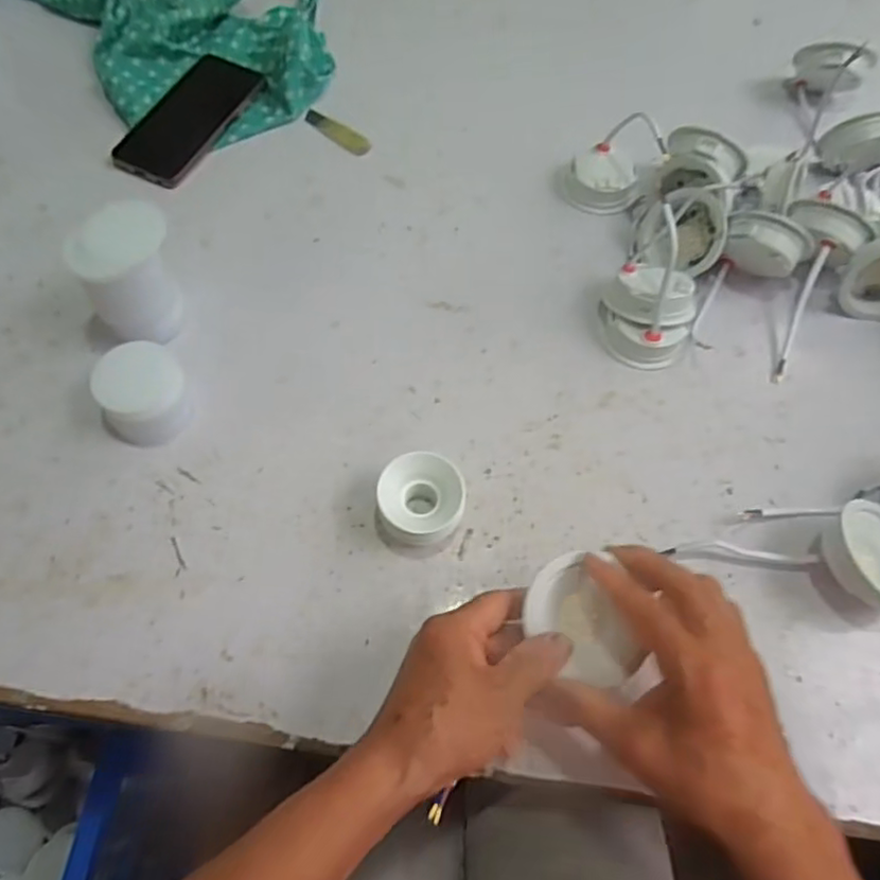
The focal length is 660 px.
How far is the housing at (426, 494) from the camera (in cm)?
45.1
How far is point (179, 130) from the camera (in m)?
0.639
